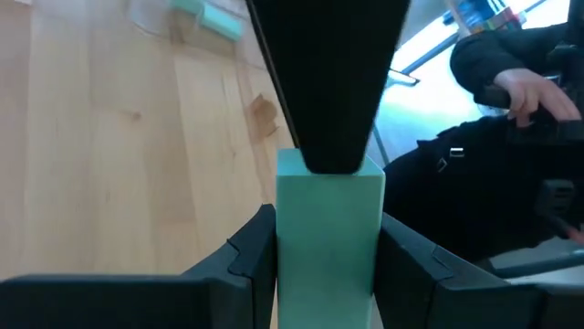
<question>When you look at this photo, can you tell me which of the two, the spot at (x=109, y=102) or the spot at (x=43, y=279), is positioned farther away from the camera that took it?</question>
<answer>The spot at (x=109, y=102)</answer>
<question>From this vantage point, how far off is the spot at (x=66, y=257)? Give it in millimeters.</question>
<answer>Around 255 mm</answer>
<question>Tell me the distance between the camera and the spot at (x=253, y=125). Give it in millimeters.</question>
<answer>Around 466 mm</answer>
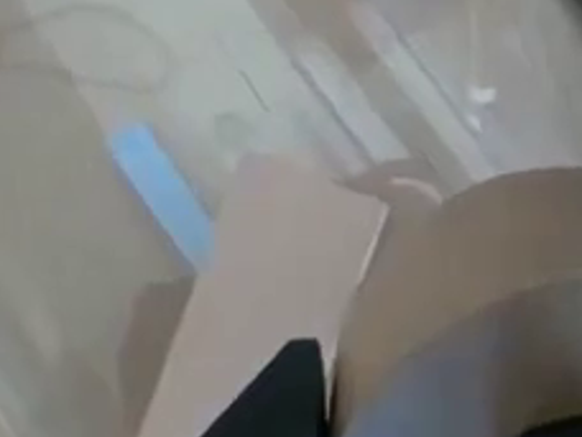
<question>When you look at this photo, can you tell me which of the two, the spot at (x=560, y=226) or the spot at (x=409, y=113), is positioned farther away from the camera that took it?</question>
<answer>The spot at (x=409, y=113)</answer>
<question>From this vantage point, how far off is the spot at (x=417, y=24)? Give it in millimeters.</question>
<answer>Around 180 mm</answer>
<question>Tell me the distance between the camera and the spot at (x=435, y=307). Give it in millimeters.</question>
<answer>Around 79 mm</answer>
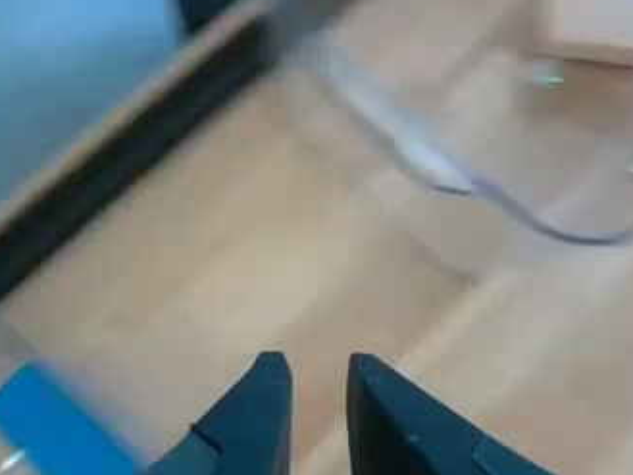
<question>When you look at this photo, can you tell me which of the two, the spot at (x=54, y=6) or the spot at (x=214, y=262), is positioned farther away from the camera that took it?</question>
<answer>The spot at (x=54, y=6)</answer>
<question>From this vantage point, how far off is the spot at (x=366, y=399)? Give it in millimeters.</question>
<answer>Around 87 mm</answer>
<question>Tell me the distance between the camera and the spot at (x=393, y=325). Give it in millimeters.</question>
<answer>Around 299 mm</answer>
